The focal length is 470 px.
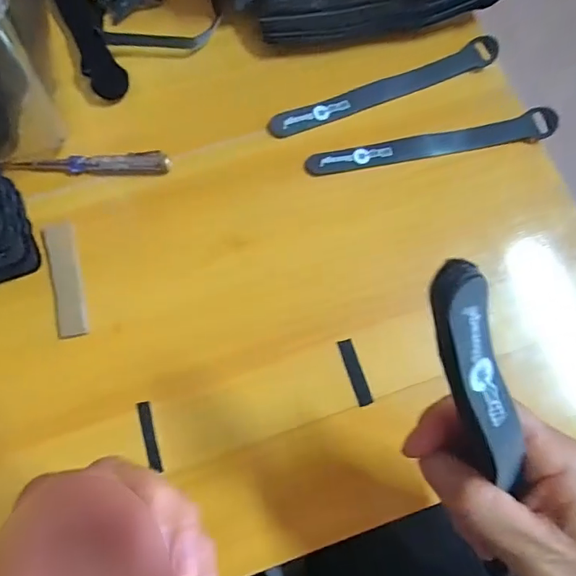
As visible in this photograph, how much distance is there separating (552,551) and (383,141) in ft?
0.973

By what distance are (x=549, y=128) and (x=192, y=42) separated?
302 mm

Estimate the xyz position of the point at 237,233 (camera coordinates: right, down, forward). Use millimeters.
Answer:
(-38, -41, 356)

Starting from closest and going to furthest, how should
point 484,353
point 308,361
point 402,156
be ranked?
point 484,353, point 308,361, point 402,156

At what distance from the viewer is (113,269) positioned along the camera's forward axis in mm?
342

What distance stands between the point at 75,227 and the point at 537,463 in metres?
0.328

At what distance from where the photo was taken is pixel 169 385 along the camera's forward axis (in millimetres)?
329

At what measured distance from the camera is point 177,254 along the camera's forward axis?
0.349 meters

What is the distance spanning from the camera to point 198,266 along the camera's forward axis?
1.146 feet

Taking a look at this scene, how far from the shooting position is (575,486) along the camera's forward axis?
0.192m

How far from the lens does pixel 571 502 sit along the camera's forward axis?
0.191m

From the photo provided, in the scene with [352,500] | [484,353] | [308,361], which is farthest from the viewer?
[308,361]

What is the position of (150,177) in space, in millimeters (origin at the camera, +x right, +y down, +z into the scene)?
(-106, -85, 361)

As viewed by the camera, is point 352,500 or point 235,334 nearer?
point 352,500

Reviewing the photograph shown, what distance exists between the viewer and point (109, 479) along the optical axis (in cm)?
15.5

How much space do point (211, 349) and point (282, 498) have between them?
0.111m

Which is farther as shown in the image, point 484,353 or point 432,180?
point 432,180

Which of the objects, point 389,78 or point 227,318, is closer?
point 227,318

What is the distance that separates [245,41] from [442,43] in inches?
6.71

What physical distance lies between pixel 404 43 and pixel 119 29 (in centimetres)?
24.7

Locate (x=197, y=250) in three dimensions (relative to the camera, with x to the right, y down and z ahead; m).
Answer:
(-0.068, -0.028, 0.351)

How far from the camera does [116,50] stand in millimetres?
390

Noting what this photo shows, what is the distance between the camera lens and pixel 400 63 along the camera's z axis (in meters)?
0.404
